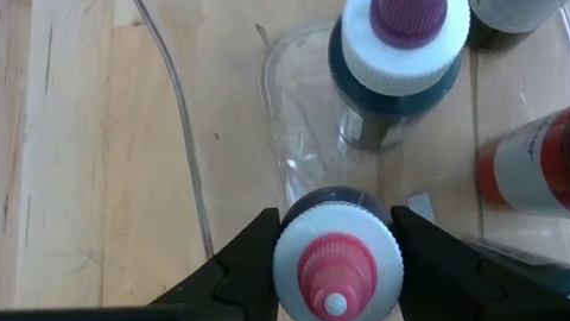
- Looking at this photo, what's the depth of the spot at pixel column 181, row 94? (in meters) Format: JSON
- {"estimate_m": 0.195}
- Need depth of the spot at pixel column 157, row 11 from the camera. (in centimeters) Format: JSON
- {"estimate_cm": 20.1}
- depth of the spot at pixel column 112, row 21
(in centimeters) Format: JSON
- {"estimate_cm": 20.4}
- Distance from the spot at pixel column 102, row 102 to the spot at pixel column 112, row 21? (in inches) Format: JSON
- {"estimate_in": 1.7}
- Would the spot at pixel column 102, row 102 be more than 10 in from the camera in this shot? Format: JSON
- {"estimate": false}
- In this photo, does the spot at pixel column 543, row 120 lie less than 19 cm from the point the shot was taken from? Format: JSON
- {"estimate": true}
